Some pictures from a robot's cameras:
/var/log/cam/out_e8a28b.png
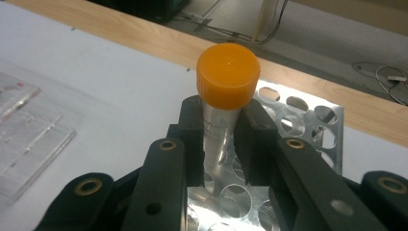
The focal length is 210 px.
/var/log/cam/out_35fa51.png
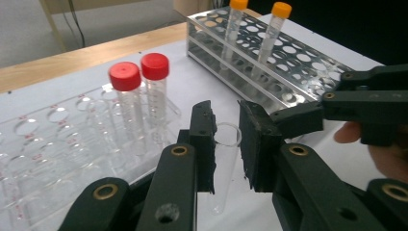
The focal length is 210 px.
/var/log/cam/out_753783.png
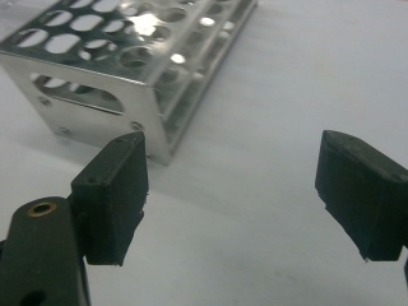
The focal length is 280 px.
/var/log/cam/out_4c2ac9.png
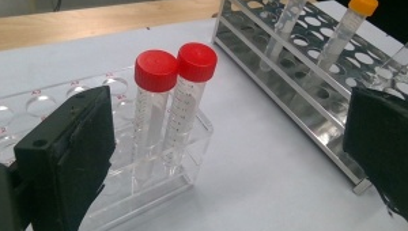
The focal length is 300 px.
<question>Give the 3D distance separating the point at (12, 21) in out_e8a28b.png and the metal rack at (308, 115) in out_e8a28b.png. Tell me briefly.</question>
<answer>Somewhere around 0.436 m.</answer>
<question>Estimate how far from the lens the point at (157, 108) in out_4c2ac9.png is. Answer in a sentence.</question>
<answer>I'd estimate 0.154 m.</answer>
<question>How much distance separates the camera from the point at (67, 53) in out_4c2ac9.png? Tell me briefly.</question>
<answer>Close to 0.320 m.</answer>
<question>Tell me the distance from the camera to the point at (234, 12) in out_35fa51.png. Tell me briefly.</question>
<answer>Close to 0.265 m.</answer>
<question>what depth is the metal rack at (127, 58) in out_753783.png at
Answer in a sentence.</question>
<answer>I'd say 0.149 m.</answer>
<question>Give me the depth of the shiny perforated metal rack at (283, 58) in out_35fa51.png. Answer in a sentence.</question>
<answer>I'd say 0.272 m.</answer>
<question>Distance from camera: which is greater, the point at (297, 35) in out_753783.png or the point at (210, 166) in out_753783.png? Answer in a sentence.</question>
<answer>The more distant is the point at (297, 35) in out_753783.png.</answer>
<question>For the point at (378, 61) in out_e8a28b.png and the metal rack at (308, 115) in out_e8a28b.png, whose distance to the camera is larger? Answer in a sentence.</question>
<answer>The point at (378, 61) in out_e8a28b.png sits farther back.</answer>
